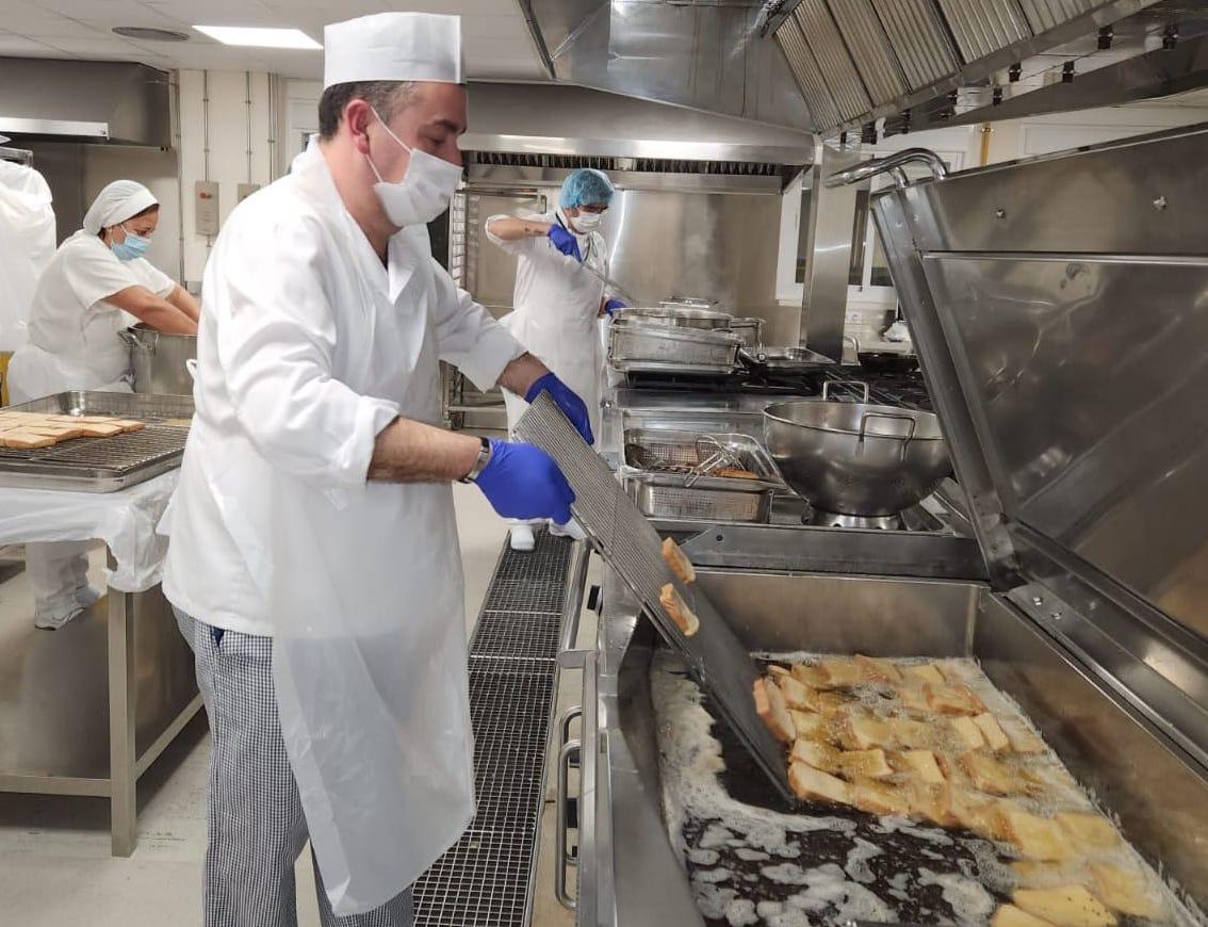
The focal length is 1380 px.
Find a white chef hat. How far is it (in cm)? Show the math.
Pixel: (394, 48)
Edges: (324, 52), (460, 45)
Span in the image = sqrt((460 - 324)**2 + (52 - 45)**2) = 136 px
Real span ~ 22.6 cm
Depth = focal length * real span / span in the image = 1380 * 22.6 / 136 = 229.3 cm
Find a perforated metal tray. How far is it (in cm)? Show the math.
Pixel: (650, 579)
Edges: (534, 405), (792, 800)
Span in the image = sqrt((792 - 534)**2 + (800 - 405)**2) = 472 px
Real span ~ 77.0 cm
Depth = focal length * real span / span in the image = 1380 * 77.0 / 472 = 225.1 cm
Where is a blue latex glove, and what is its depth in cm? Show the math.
Pixel: (524, 484)
Edges: (489, 461), (569, 510)
Span in the image = sqrt((569 - 489)**2 + (510 - 461)**2) = 94 px
Real span ~ 14.8 cm
Depth = focal length * real span / span in the image = 1380 * 14.8 / 94 = 217.3 cm
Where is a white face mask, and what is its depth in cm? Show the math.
Pixel: (415, 186)
Edges: (376, 110), (431, 221)
Span in the image = sqrt((431 - 376)**2 + (221 - 110)**2) = 124 px
Real span ~ 21.0 cm
Depth = focal length * real span / span in the image = 1380 * 21.0 / 124 = 233.7 cm
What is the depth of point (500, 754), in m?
3.50
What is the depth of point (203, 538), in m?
2.38
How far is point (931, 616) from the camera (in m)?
2.59
